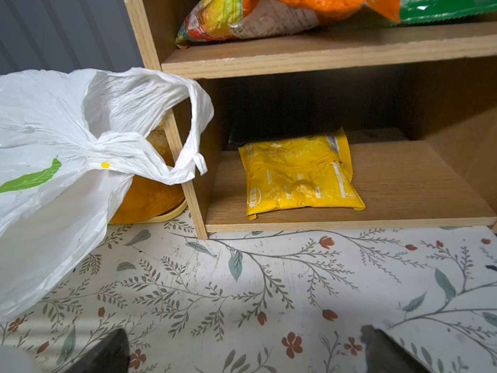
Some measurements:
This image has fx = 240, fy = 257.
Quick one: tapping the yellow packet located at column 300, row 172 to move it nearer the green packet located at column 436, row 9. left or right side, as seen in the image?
left

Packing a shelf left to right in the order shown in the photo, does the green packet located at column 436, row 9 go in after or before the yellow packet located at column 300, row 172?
after

